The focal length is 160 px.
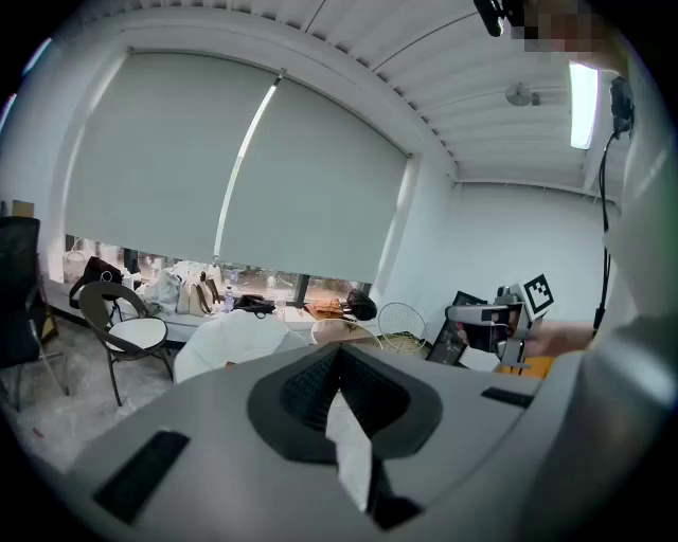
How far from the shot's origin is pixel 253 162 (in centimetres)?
102.0

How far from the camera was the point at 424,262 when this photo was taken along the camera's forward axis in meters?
2.196

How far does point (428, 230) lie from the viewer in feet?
6.770

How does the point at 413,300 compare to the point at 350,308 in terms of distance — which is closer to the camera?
the point at 350,308

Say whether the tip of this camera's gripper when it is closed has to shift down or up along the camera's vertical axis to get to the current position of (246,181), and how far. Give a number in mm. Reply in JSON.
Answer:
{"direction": "up", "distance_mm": 724}

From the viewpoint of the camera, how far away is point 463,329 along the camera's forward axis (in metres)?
0.241

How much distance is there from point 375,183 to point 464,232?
1604mm

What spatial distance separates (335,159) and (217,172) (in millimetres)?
1015

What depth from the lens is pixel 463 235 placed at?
6.684ft

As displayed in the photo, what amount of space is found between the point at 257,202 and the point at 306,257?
25.15 inches

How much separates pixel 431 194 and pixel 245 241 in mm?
2332

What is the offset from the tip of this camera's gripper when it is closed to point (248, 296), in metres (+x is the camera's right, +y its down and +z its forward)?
(-0.698, 0.165, 1.016)

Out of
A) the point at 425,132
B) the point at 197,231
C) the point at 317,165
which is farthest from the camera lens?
the point at 425,132

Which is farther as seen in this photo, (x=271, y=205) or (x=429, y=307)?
(x=429, y=307)

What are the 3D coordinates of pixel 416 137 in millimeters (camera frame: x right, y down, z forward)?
(930, -1561, 1458)

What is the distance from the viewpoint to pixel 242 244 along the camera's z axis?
3.795 ft

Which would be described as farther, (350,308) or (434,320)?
(434,320)

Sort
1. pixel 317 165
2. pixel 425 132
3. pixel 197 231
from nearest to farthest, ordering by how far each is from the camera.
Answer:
1. pixel 197 231
2. pixel 317 165
3. pixel 425 132

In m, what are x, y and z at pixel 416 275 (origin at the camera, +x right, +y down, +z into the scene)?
(1.145, 0.104, 2.183)

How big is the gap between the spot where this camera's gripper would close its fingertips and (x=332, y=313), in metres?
1.557

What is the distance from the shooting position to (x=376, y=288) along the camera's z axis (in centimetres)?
200.2

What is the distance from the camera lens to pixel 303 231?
139.0 centimetres

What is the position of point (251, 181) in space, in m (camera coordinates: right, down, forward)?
(-0.669, -0.676, 1.059)

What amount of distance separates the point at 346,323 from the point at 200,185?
5.644ft

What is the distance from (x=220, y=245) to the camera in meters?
1.073

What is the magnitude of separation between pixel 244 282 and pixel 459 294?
2.550 metres

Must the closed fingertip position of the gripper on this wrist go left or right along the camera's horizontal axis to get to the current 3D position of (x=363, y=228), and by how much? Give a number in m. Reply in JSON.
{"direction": "right", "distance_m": 0.276}
